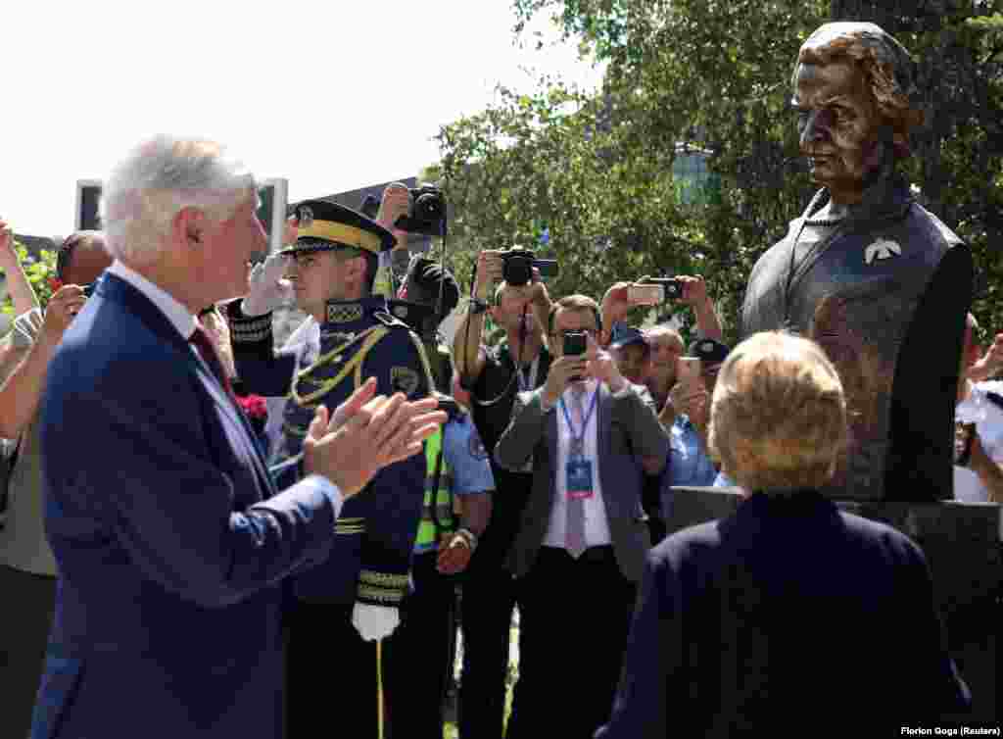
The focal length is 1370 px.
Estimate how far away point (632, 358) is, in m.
6.867
